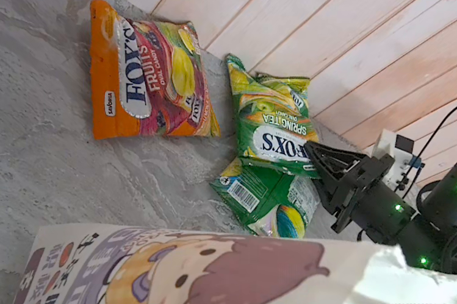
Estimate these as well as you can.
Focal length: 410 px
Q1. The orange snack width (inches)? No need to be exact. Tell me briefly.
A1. 5 in wide.

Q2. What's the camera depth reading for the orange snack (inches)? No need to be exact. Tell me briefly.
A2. Depth: 16 in.

